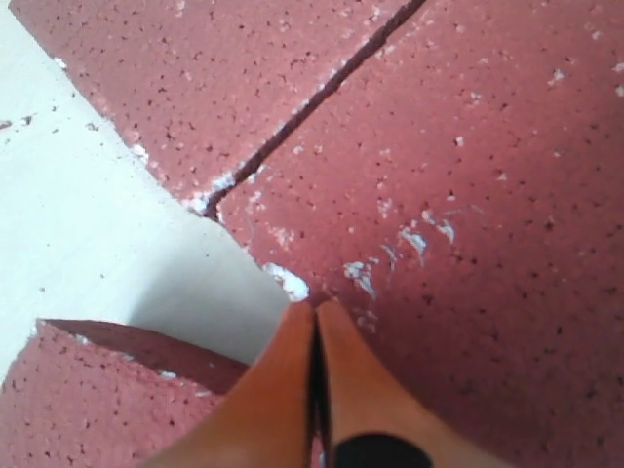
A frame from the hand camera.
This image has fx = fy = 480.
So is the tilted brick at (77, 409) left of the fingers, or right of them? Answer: Left.
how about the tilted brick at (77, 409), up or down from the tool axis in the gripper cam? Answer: Down.
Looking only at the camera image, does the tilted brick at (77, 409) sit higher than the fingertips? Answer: No.
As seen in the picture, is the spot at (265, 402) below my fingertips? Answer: Yes.
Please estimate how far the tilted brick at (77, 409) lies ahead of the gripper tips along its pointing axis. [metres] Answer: 0.010 m.
